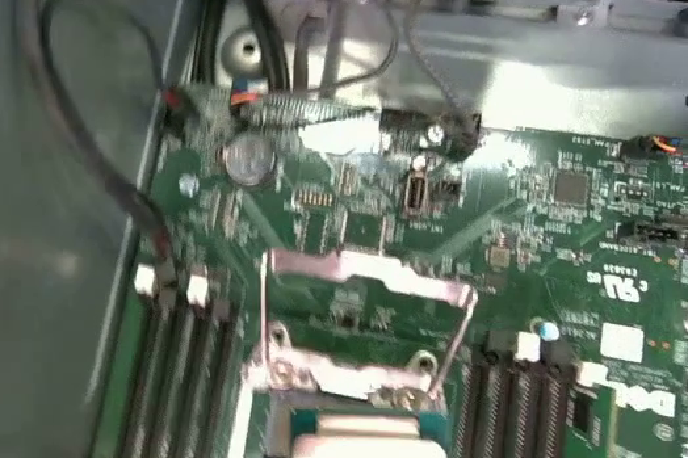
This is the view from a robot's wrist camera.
Operator: Would pulling the green board at (536, 221) to the left bring it closer to the centre of the photo?
Robot: yes
Operator: Would pulling the white label at (624, 341) to the right bring it closer to the centre of the photo?
Robot: no
Operator: If each half of the frame held a separate inventory, which half's inventory, right or left, would be missing the green board at (536, 221)?
Robot: left
